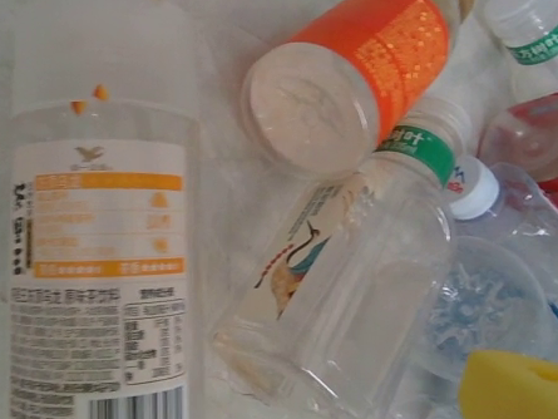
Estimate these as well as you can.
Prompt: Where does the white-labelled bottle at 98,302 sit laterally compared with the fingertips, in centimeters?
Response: Roughly 2.9 cm left.

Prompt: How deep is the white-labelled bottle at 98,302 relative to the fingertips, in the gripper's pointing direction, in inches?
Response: 1.3 in more.

